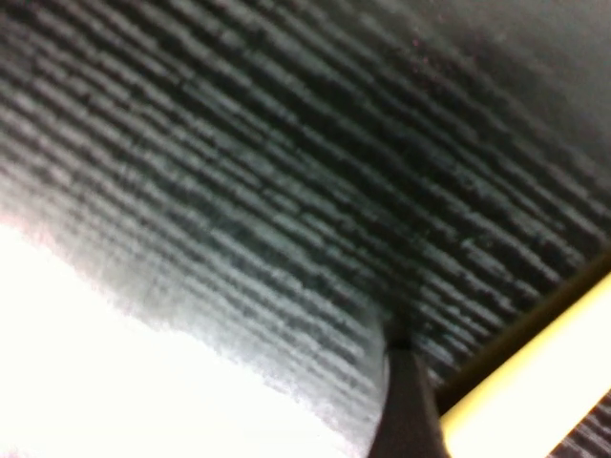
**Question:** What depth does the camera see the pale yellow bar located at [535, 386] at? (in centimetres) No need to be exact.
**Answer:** 11 centimetres

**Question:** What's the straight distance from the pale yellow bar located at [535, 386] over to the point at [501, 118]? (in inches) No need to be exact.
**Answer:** 2 inches

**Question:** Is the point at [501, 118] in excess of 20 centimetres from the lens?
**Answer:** Nope

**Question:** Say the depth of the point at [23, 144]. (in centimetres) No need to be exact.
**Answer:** 11 centimetres

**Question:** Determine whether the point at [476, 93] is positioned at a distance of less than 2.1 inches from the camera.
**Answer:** Nope

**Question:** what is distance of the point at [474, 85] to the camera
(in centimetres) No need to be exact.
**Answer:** 11 centimetres

